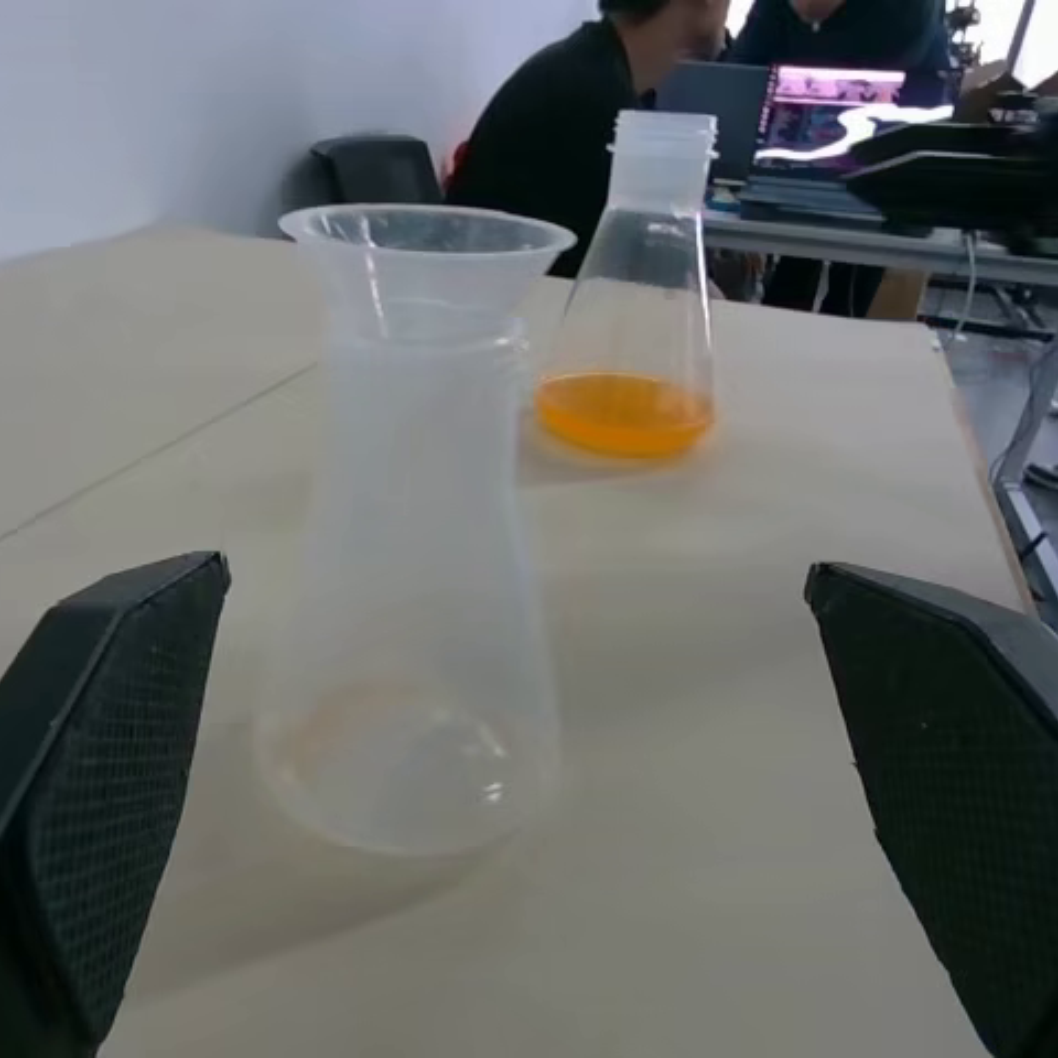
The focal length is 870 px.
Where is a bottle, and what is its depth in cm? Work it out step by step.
Position in the image: (627, 373)
Edge pixels: (623, 455), (626, 113)
Size in the image = √((626 - 623)² + (455 - 113)²) = 342 px
Physical size ≈ 15.2 cm
Distance from the camera = focal length · physical size / size in the image = 870 · 15.2 / 342 = 38.7 cm
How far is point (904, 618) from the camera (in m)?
0.082
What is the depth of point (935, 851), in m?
0.075
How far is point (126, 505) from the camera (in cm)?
38.5
